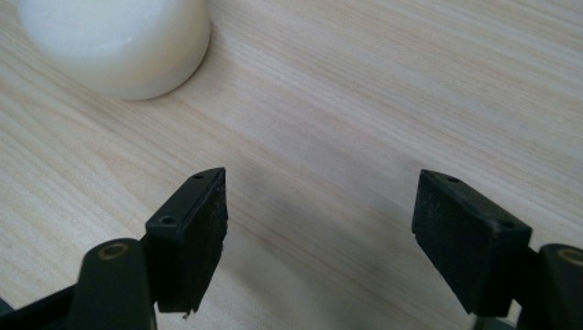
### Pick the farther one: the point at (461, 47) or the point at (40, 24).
point at (461, 47)

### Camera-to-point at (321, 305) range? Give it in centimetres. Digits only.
11.0

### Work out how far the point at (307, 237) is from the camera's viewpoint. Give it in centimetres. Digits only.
11.6

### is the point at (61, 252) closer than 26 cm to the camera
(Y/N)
Y

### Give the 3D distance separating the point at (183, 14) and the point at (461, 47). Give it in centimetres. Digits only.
11.7

